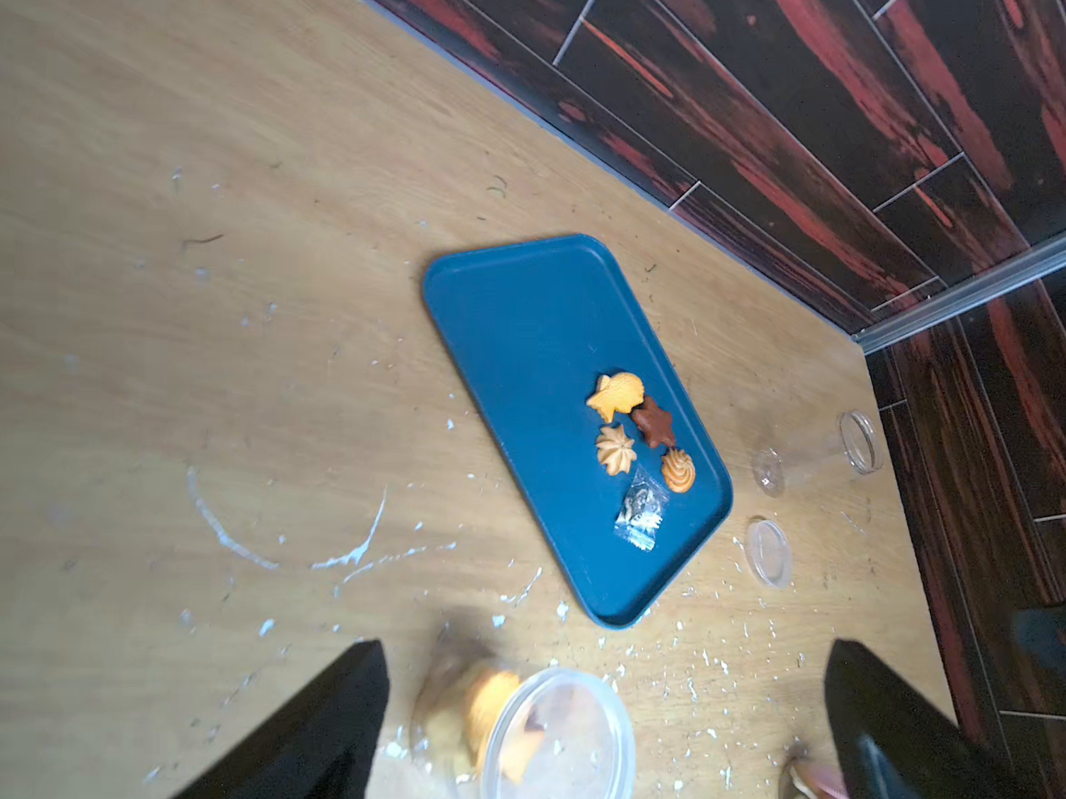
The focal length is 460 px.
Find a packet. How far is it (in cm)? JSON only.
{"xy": [640, 517], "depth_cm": 39.4}
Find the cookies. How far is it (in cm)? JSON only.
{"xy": [654, 424], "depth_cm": 43.6}
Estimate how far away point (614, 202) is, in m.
0.555
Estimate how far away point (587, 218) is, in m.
0.512
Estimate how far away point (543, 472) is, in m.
0.365
